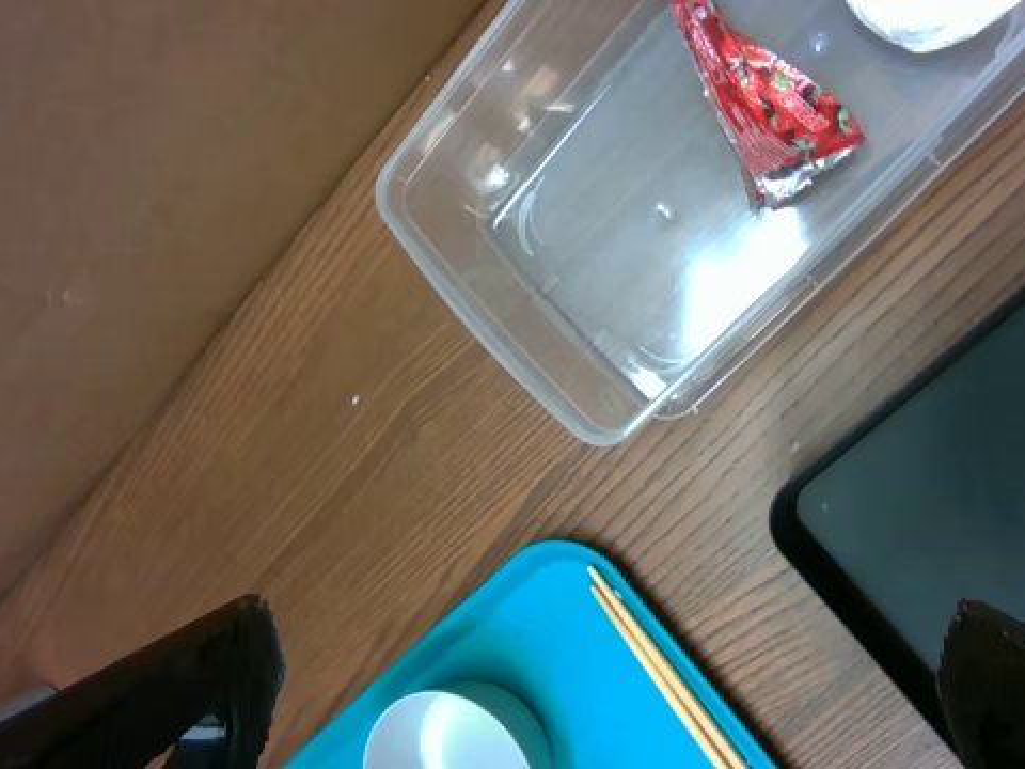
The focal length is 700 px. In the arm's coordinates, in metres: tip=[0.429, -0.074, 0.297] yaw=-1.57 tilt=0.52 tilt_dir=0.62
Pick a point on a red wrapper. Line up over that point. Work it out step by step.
Red wrapper: pixel (769, 97)
Spot straight below the gripper: (784, 435)
Gap right in the image: about -0.007 m
Gap up in the image: about 0.184 m
Image right, in the arm's axes = (cos(yaw), sin(yaw)) = (cos(-1.57), sin(-1.57)) = (0.001, -1.000)
Image up, in the arm's axes = (-sin(yaw), cos(yaw)) = (1.000, 0.001)
Move = gap right * image right + gap up * image up = -0.007 * (0.001, -1.000) + 0.184 * (1.000, 0.001) = (0.184, 0.007) m
New position = tip + move = (0.429, -0.074) + (0.184, 0.007) = (0.613, -0.067) m
Distance to move = sqrt(0.184^2 + 0.007^2) = 0.184 m
Lined up already (within 0.02 m)? 0.184 >= 0.02, so no
